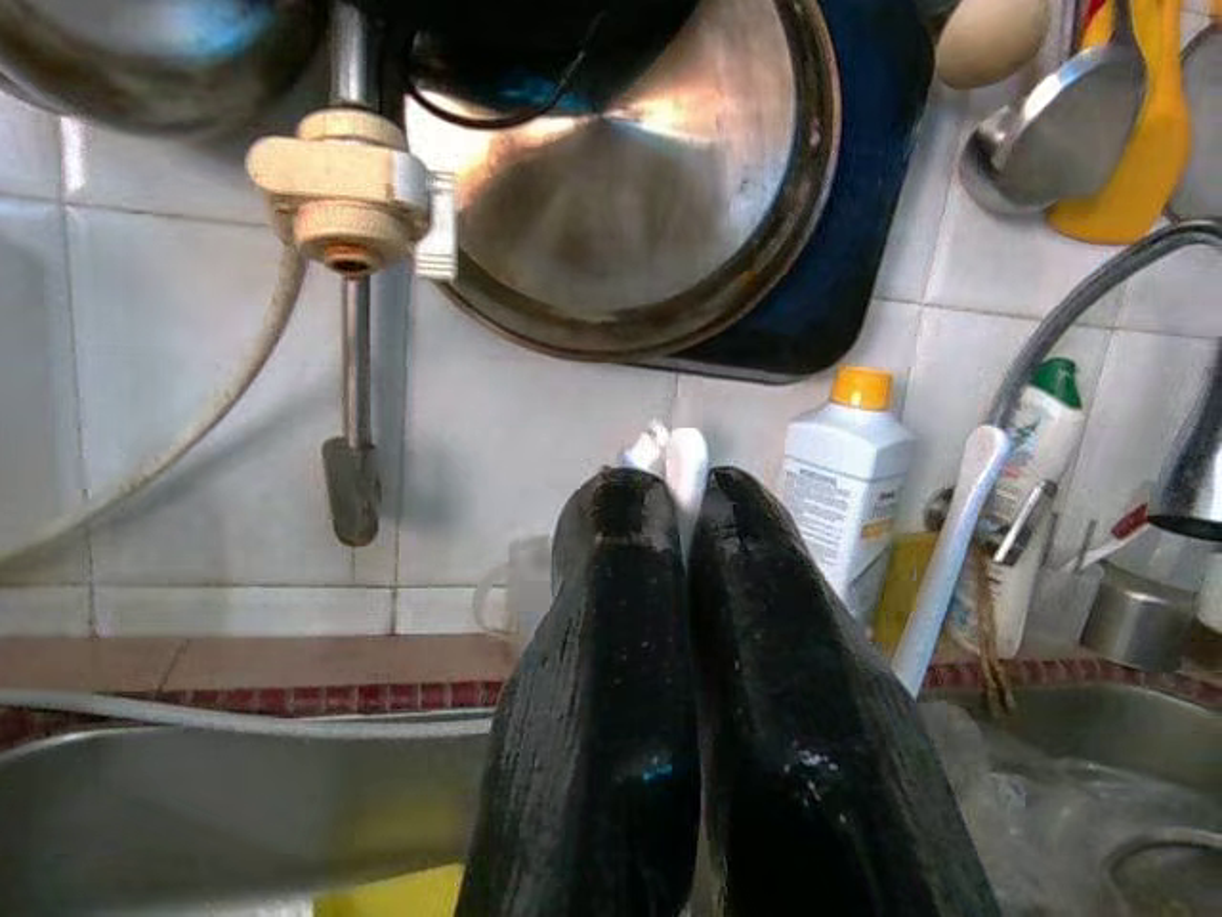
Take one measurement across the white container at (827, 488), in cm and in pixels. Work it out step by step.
Real span ≈ 8.2 cm
Edge pixels: (782, 478), (898, 504)
Span in pixels = √((898 − 782)² + (504 − 478)²) = 119 px
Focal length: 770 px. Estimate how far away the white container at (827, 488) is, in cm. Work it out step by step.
Depth = focal length × real span ÷ span in pixels = 770 × 8.2 ÷ 119 = 53.1 cm
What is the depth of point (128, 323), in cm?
45.3
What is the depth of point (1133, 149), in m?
0.567
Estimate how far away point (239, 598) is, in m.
0.516
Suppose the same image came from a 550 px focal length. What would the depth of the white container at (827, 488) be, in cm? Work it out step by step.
Depth = focal length × real span ÷ span in pixels = 550 × 8.2 ÷ 119 = 37.9 cm
